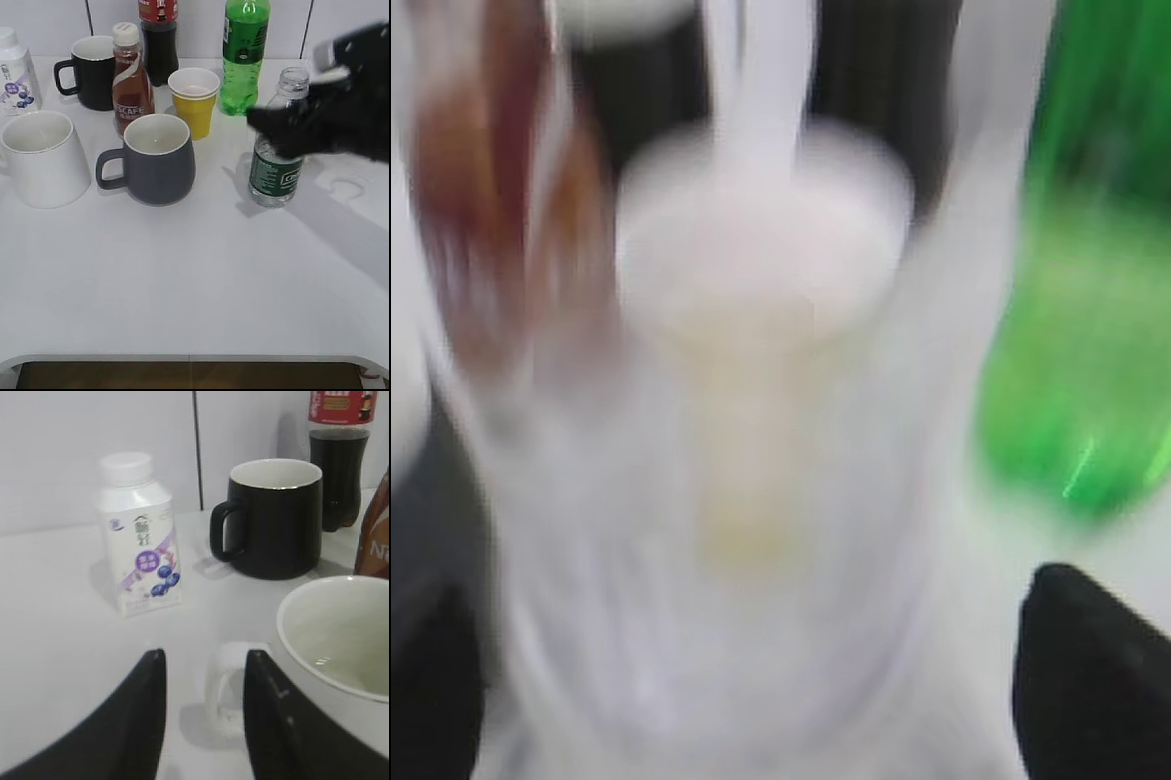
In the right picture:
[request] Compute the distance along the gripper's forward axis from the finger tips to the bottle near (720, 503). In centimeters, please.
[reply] 18.3 cm
